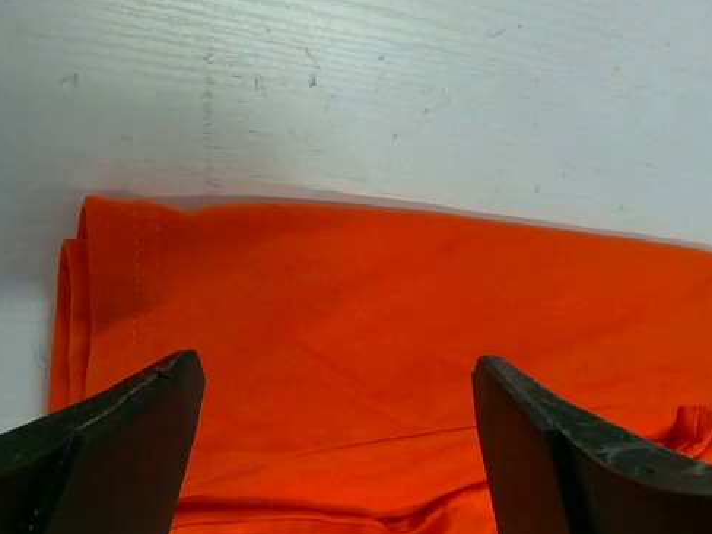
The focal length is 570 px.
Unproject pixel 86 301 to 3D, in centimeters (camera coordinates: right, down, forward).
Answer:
(-7.4, 1.0, 15.7)

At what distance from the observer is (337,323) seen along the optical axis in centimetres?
21.5

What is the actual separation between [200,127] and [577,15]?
144mm

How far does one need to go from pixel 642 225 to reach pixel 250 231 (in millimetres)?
199

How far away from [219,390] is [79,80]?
0.355ft

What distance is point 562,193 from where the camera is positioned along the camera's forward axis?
24.7 centimetres

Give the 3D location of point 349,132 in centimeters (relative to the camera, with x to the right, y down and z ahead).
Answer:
(-0.2, -4.4, 19.2)

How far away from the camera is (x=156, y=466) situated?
0.117 m

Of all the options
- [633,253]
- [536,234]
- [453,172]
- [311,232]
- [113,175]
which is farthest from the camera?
[633,253]

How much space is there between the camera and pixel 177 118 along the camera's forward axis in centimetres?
16.7

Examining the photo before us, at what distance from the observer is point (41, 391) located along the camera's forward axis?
180 millimetres

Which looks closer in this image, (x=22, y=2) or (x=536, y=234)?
(x=22, y=2)

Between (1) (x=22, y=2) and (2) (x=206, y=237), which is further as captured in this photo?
(2) (x=206, y=237)

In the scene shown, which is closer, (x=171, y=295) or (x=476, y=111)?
(x=171, y=295)

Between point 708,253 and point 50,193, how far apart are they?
311 millimetres

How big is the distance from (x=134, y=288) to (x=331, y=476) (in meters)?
0.129

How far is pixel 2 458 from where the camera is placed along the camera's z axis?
7.8cm

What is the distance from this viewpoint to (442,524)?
0.281 m

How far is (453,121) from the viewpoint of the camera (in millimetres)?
209

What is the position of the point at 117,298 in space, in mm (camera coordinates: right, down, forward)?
(-67, 9, 160)

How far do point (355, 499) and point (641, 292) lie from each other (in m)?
0.175

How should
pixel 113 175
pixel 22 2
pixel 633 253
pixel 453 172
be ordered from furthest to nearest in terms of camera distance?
pixel 633 253 > pixel 453 172 > pixel 113 175 > pixel 22 2

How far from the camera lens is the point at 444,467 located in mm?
275
